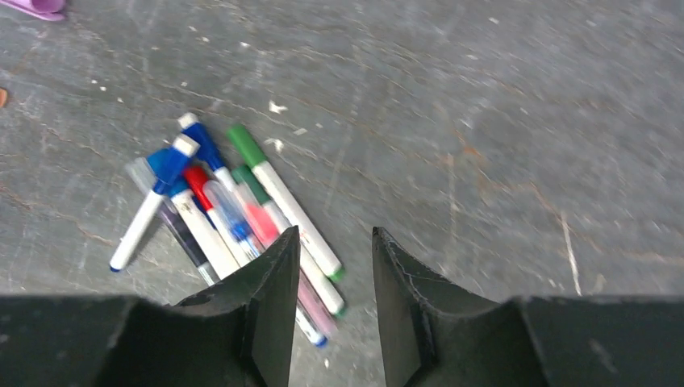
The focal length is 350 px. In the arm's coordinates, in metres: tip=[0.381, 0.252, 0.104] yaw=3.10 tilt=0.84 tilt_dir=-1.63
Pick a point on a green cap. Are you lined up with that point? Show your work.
Green cap: pixel (238, 135)
Going straight down, the gripper lands at: (335, 212)
Error right in the image ≈ -0.065 m
Error up in the image ≈ 0.051 m
Image right, in the arm's axes = (cos(yaw), sin(yaw)) = (cos(3.10), sin(3.10)) = (-0.999, 0.042)
Image up, in the arm's axes = (-sin(yaw), cos(yaw)) = (-0.042, -0.999)
Move = error right × image right + error up × image up = -0.065 × (-0.999, 0.042) + 0.051 × (-0.042, -0.999) = (0.063, -0.054) m
Target = tip + move = (0.381, 0.252) + (0.063, -0.054) = (0.444, 0.198) m
Distance to move = √(0.063² + (-0.054)²) = 0.083 m
Lined up (within 0.02 m)? 0.083 ≥ 0.02, so no
